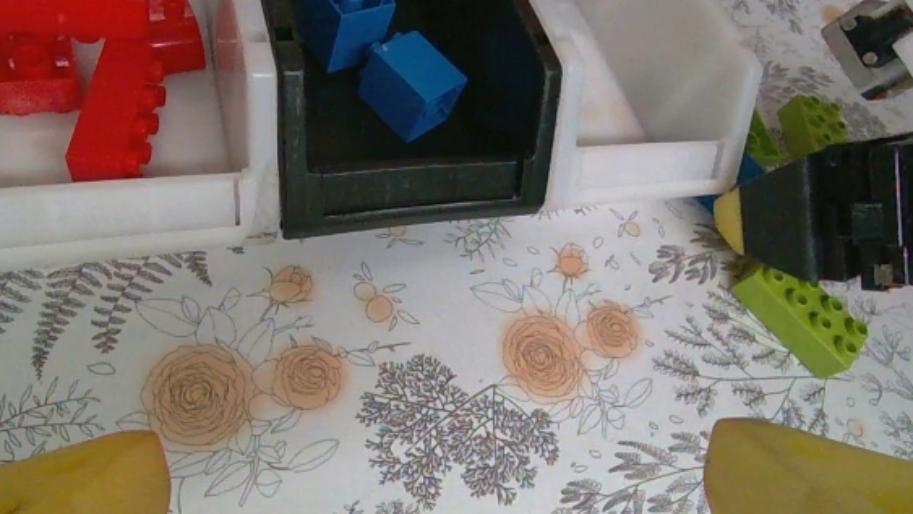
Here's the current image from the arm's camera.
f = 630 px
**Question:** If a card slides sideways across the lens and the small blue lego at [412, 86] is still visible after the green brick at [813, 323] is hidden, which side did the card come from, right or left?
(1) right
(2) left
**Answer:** 1

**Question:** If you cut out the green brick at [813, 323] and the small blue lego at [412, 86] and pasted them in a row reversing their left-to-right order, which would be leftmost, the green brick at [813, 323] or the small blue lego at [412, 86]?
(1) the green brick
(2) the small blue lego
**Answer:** 1

